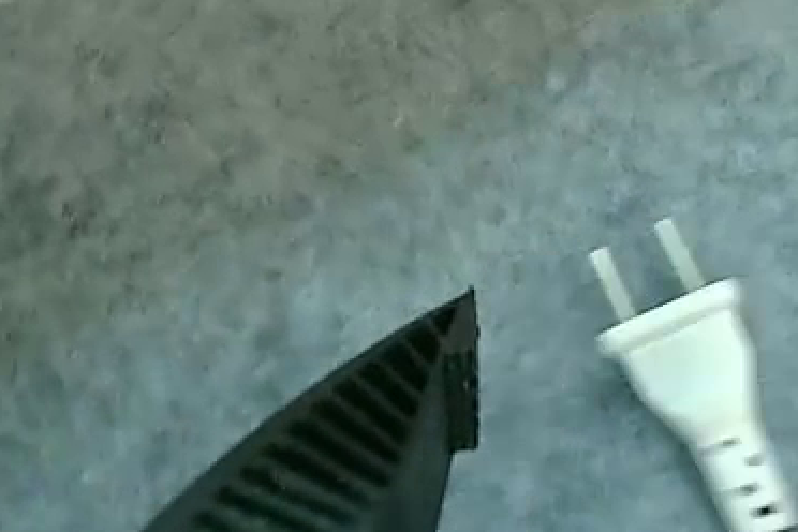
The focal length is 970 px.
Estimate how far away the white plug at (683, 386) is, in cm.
16.2
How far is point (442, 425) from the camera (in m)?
0.119
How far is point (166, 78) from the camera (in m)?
0.218
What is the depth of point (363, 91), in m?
0.204
